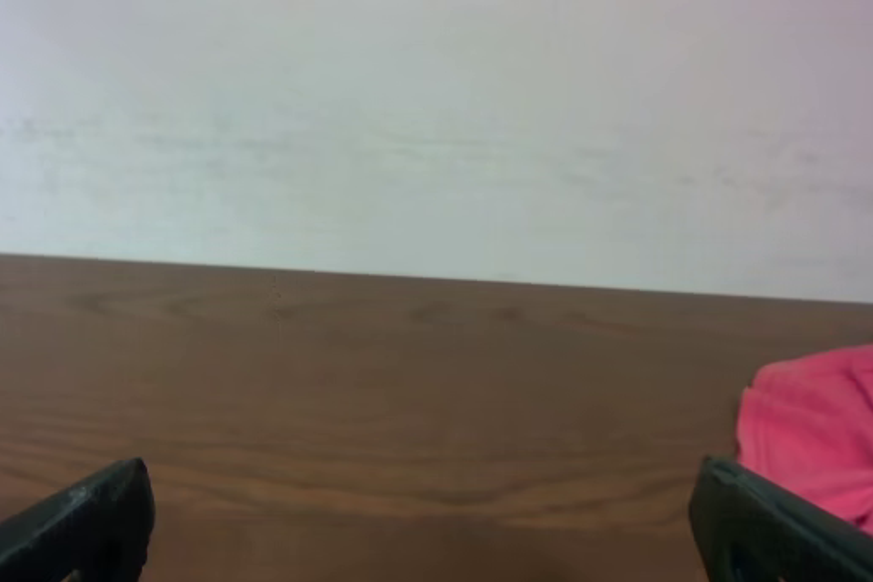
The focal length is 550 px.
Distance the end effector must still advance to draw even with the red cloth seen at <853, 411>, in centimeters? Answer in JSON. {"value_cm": 25.5}
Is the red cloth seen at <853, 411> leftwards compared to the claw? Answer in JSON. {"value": false}
